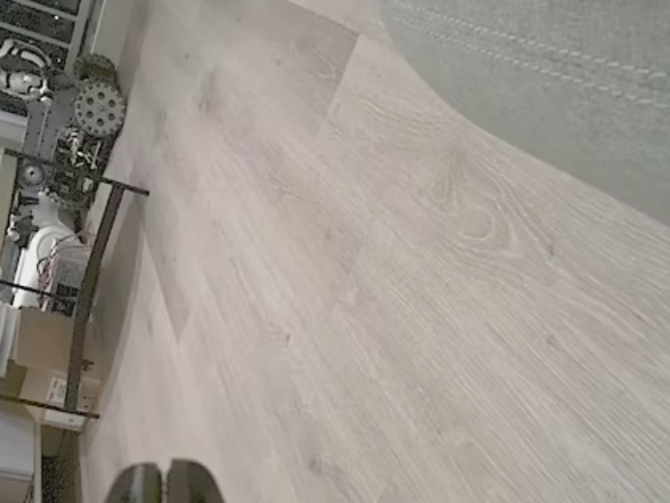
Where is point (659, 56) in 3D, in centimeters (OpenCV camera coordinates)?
(11.8, -7.0, 34.1)

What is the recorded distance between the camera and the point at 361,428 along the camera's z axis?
1.008 meters

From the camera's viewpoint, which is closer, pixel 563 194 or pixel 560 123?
pixel 560 123

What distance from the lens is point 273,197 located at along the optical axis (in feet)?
4.858

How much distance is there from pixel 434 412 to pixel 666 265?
0.968 feet

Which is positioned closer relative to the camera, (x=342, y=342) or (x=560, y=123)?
(x=560, y=123)

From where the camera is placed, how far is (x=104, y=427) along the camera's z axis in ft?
7.433

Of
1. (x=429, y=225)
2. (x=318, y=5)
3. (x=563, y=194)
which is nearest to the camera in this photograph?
(x=563, y=194)

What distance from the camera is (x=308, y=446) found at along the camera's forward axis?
3.651ft

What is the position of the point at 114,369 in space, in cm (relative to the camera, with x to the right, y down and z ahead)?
(-65.7, 35.5, 232.0)

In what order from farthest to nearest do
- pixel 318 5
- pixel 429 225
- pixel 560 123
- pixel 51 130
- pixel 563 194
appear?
pixel 51 130 → pixel 318 5 → pixel 429 225 → pixel 563 194 → pixel 560 123

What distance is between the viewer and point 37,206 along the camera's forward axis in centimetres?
351.4

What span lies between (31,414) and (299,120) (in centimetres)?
151.1

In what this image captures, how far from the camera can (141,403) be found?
1953mm

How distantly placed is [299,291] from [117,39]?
2826 millimetres

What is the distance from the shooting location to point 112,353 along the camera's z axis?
95.16 inches

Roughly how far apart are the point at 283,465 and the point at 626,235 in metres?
0.636

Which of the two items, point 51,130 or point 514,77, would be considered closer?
point 514,77

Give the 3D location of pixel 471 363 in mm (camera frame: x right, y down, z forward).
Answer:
(136, 117, 854)

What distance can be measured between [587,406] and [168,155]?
1.802 metres

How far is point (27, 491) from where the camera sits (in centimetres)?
221.4

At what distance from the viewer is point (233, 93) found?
1.873 metres

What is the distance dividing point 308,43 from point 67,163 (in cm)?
220.7
